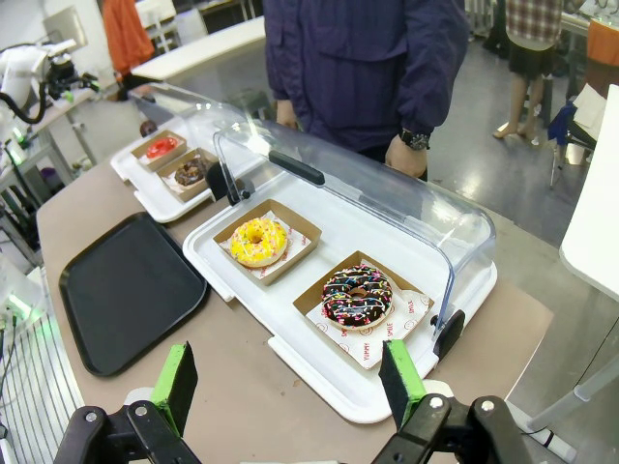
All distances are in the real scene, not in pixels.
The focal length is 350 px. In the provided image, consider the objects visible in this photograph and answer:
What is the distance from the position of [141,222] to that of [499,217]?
171.9 cm

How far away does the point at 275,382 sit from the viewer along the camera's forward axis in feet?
1.392

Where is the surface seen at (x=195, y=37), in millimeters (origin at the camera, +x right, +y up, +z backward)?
(-1231, 2183, -3203)

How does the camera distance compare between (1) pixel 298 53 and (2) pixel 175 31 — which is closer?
(1) pixel 298 53

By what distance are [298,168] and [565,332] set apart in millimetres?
1399

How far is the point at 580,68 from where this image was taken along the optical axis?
162.2 cm

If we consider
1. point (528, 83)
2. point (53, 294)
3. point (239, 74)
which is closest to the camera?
point (53, 294)

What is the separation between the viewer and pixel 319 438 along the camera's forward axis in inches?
14.33

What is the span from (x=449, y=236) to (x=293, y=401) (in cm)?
26.8

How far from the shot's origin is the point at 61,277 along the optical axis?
618 mm

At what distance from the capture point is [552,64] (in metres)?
1.644

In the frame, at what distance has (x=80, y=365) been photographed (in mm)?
474

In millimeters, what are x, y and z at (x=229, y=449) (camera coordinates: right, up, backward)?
(-98, -257, -368)

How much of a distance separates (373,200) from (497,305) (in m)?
0.251

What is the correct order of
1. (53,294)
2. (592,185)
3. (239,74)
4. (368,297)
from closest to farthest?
(368,297)
(592,185)
(53,294)
(239,74)

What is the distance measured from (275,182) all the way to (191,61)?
1.166 m

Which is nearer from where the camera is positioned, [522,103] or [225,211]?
[225,211]

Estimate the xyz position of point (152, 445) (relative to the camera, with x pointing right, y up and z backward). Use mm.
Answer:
(-44, -58, -79)

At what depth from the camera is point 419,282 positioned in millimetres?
485

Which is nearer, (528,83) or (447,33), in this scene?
(447,33)

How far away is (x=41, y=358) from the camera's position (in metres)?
0.659

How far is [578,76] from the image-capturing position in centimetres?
161.1

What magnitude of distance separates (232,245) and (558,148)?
91.20 inches
